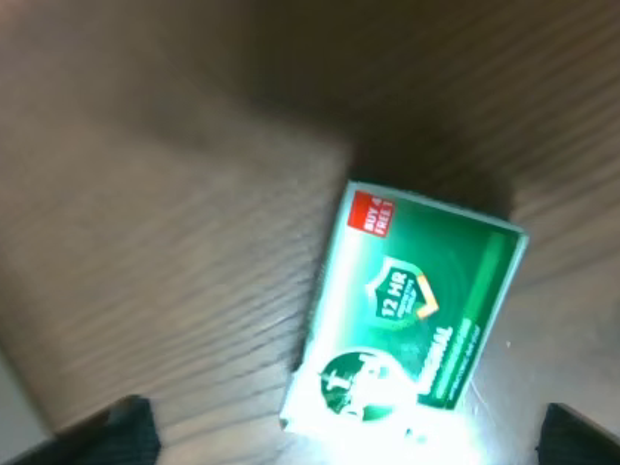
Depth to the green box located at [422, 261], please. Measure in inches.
5.4 inches
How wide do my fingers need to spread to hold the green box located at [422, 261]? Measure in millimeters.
51 millimeters
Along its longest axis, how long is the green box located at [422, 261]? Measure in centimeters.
7.4 centimeters
